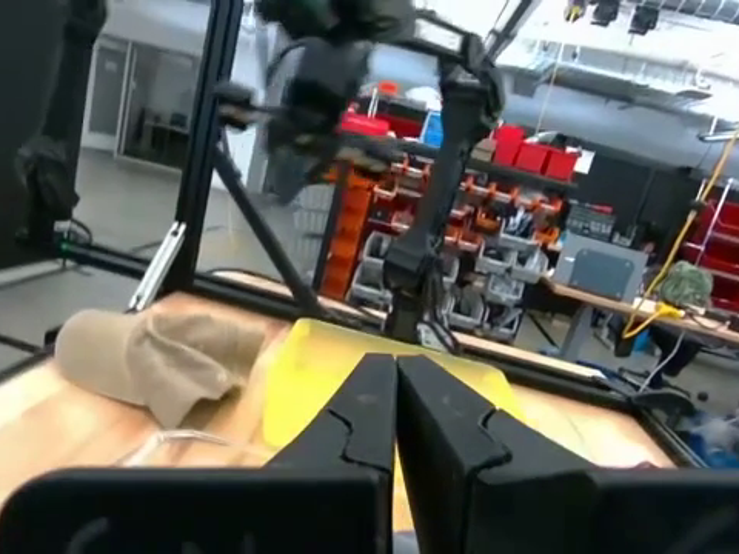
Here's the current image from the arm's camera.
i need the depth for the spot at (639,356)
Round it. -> Its depth is about 3.26 m.
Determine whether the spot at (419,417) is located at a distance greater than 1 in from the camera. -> Yes.
